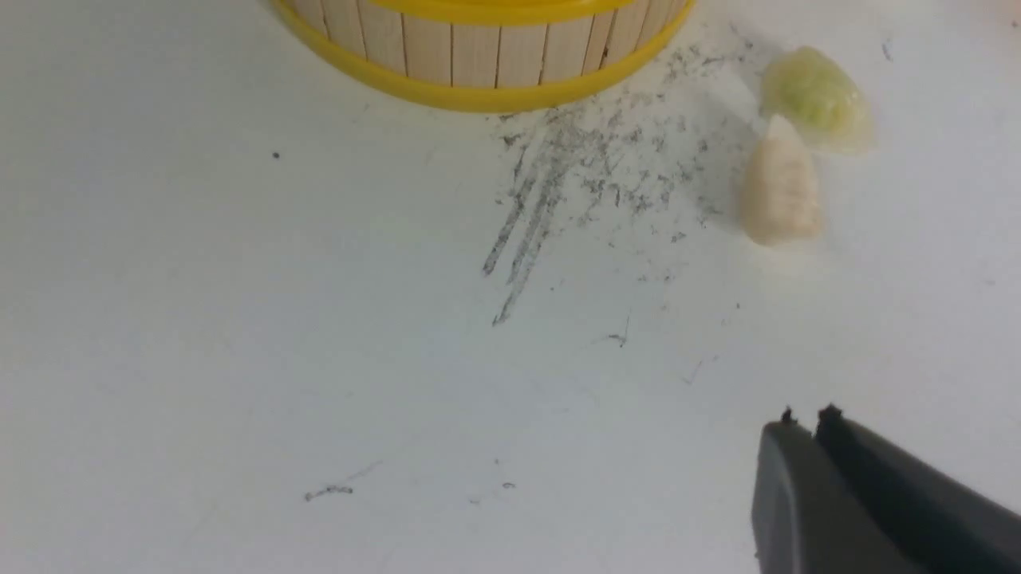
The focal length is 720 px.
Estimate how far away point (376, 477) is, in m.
0.269
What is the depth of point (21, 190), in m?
0.303
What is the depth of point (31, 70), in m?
0.324
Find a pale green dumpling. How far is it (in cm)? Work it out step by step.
Pixel: (810, 92)
Edge pixels: (768, 67), (872, 137)
Size in pixels = √((872 − 768)² + (137 − 67)²) = 125 px
Real size ≈ 5.8 cm
Depth = focal length × real size / size in pixels = 720 × 5.8 / 125 = 33.4 cm
